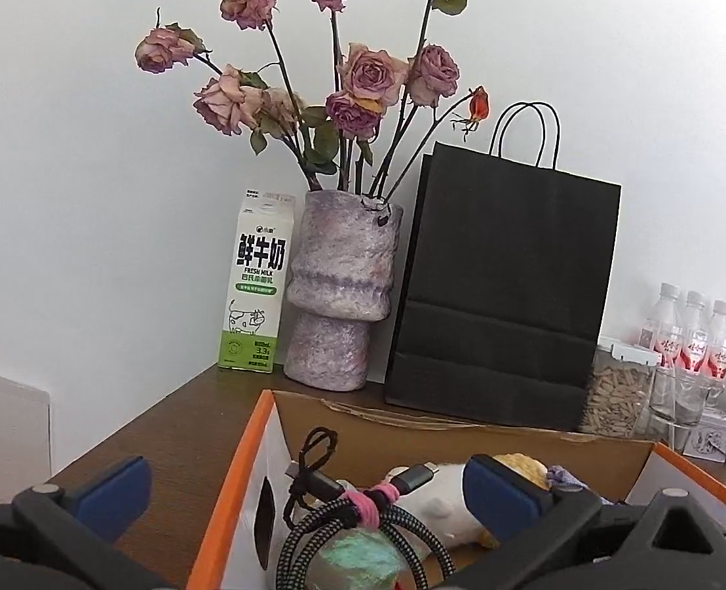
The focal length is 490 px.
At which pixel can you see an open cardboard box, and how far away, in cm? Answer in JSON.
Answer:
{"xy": [220, 502], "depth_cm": 16.9}

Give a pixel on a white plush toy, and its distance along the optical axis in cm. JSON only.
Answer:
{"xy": [443, 499], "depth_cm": 26.3}

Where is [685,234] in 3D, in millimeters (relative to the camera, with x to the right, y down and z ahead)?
(529, -109, 669)

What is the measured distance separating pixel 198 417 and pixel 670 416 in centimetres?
57.2

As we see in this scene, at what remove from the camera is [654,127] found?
2.173 ft

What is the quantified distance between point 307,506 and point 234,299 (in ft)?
1.396

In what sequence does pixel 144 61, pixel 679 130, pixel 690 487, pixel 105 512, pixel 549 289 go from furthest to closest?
pixel 679 130 → pixel 549 289 → pixel 144 61 → pixel 690 487 → pixel 105 512

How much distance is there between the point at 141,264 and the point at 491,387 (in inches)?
21.55

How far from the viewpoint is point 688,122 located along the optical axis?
0.657 metres

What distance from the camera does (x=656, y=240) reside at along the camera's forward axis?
674 mm

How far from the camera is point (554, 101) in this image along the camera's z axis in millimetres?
670

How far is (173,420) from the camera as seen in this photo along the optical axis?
0.413m

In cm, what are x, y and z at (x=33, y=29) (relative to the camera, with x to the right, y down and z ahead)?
(-62.1, -54.7, 69.6)

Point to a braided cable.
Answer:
(350, 528)

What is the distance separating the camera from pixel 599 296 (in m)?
0.565

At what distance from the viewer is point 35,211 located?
0.718 m

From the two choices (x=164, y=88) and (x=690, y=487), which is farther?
(x=164, y=88)

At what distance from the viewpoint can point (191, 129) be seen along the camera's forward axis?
2.291 ft

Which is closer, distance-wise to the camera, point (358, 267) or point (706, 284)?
point (358, 267)

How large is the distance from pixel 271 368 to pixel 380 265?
0.194 metres
